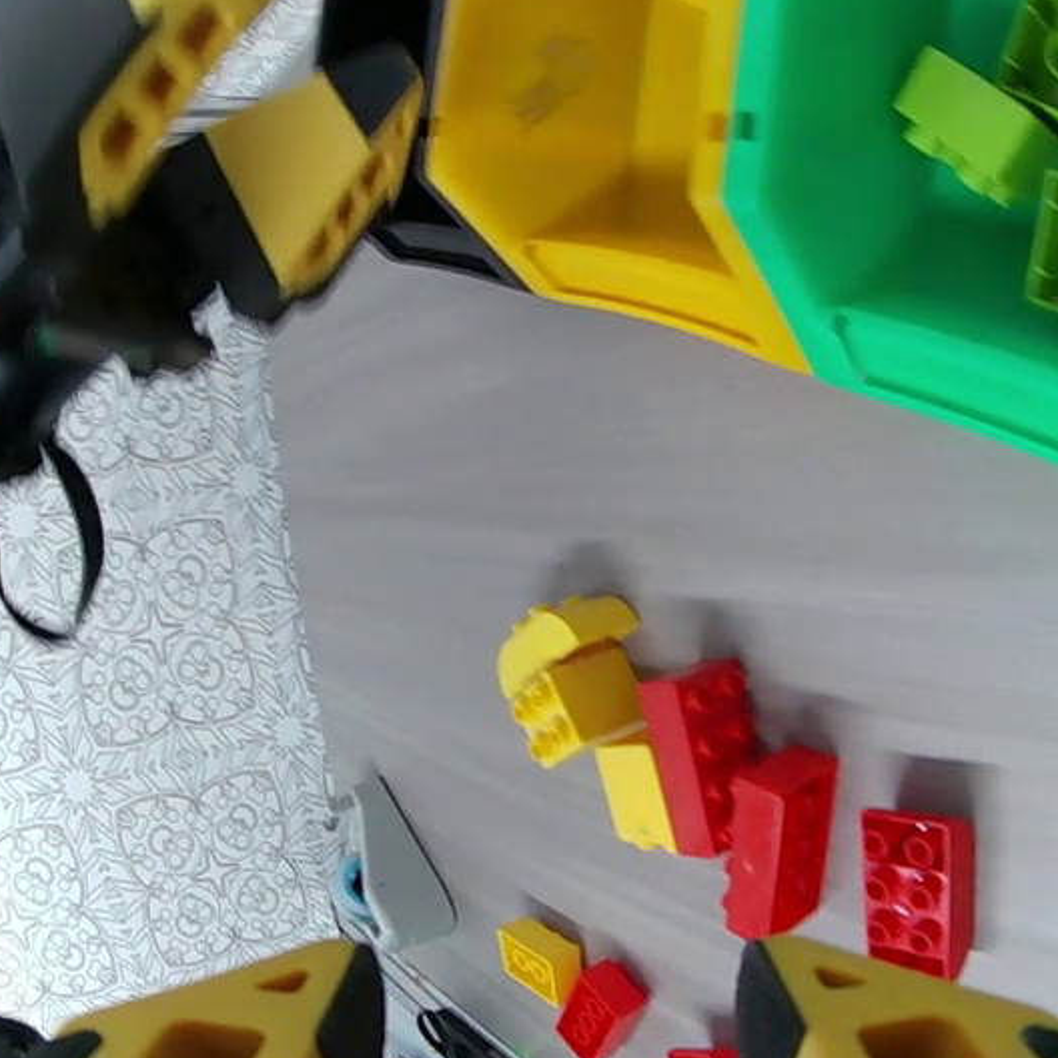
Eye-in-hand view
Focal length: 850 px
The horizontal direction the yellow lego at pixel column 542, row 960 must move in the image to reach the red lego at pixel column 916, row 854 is right.
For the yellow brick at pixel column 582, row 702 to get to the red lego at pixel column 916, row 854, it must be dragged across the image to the right.
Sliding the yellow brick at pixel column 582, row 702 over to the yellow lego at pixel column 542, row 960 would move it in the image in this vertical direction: down.
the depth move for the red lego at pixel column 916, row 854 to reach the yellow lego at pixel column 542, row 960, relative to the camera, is farther
